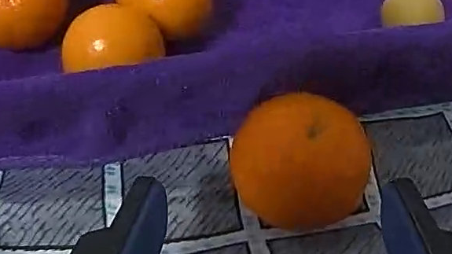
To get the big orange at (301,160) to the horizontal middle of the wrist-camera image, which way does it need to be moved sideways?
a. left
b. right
a.
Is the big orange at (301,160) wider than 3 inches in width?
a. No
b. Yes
a.
